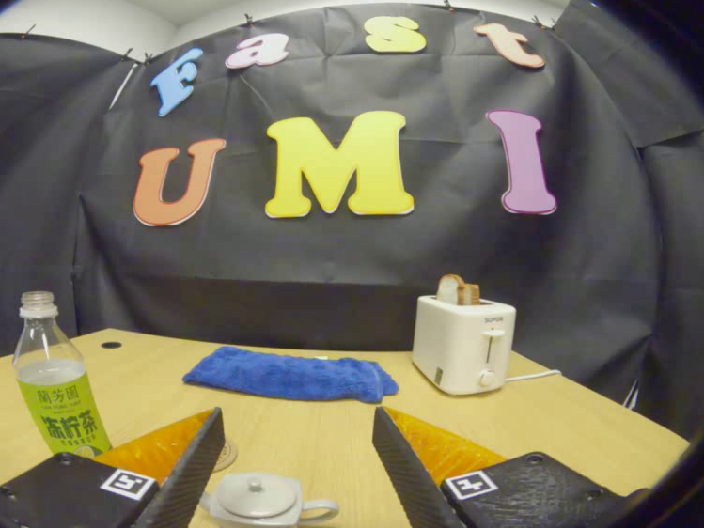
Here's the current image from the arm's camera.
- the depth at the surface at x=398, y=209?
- 688 millimeters
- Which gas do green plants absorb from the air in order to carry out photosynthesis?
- Green plants absorb carbon dioxide from the air for photosynthesis.
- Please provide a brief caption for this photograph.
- Robot gripper facing a tabletop scene
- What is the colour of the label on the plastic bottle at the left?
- The label on the bottle is bright green.
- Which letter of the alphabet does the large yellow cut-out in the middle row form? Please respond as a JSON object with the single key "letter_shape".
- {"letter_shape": "M"}
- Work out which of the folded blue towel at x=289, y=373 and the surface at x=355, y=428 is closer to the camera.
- The surface at x=355, y=428
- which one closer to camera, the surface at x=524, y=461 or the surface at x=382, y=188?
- The surface at x=524, y=461
